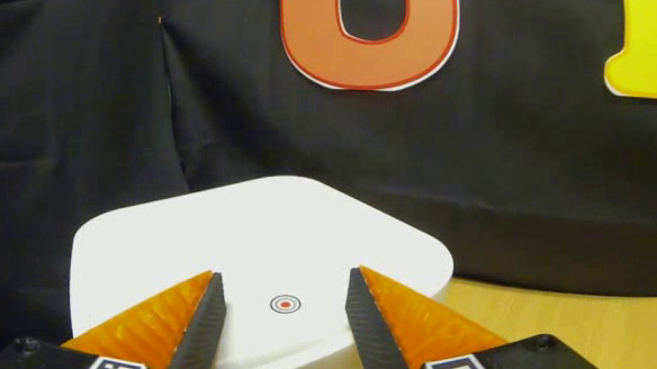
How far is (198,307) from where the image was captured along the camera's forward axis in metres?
0.122

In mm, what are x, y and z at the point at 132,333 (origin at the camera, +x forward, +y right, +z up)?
(95, -61, -58)

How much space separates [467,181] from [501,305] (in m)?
0.228

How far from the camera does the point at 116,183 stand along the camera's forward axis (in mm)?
632

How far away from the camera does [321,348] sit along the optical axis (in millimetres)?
138

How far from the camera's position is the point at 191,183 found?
717 mm

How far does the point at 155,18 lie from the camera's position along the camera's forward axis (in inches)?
22.58

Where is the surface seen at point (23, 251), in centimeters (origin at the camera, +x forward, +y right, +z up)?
(54.9, -63.0, -19.7)

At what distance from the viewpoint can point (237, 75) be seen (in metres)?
0.553

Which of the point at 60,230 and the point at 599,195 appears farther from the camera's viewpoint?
the point at 60,230

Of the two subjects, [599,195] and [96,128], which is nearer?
[599,195]

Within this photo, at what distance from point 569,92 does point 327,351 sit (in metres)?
0.365

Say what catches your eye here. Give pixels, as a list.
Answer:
- garbage bin (275,347)

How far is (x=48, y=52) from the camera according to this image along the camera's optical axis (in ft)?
1.538

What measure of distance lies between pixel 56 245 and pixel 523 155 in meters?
0.840

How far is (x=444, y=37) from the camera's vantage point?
377mm

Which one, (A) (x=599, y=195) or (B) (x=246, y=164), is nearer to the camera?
(A) (x=599, y=195)

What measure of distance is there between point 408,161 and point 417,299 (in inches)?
13.81
